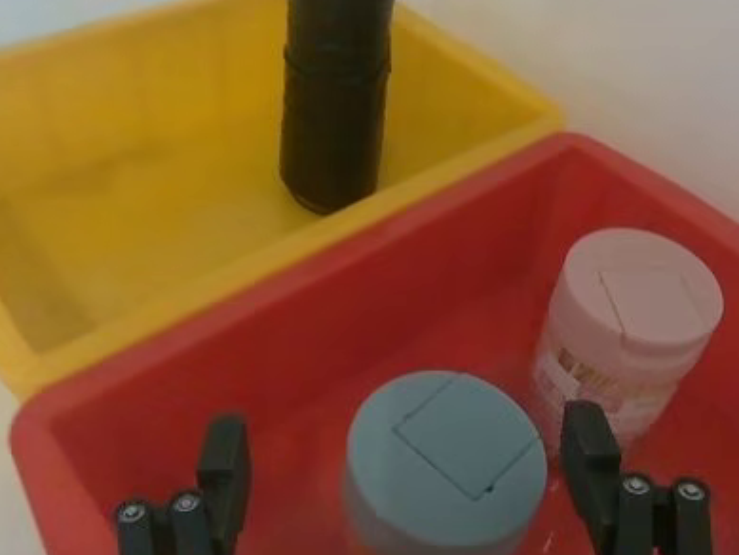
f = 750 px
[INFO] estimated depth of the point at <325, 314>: 25.0 centimeters
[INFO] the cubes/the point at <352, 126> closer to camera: no cubes visible
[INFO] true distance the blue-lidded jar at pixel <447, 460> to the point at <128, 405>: 9.2 centimeters
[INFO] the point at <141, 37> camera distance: 34.1 centimeters
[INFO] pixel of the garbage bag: not in frame
